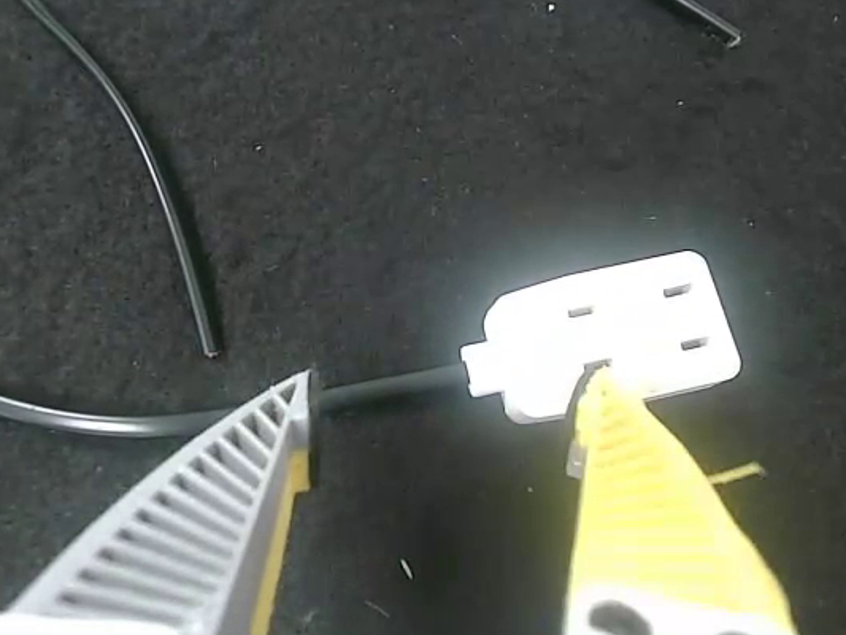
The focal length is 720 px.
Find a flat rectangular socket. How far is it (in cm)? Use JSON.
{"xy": [607, 335], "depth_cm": 15.1}
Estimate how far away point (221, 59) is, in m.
0.187
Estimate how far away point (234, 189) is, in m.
0.176
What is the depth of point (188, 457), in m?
0.096
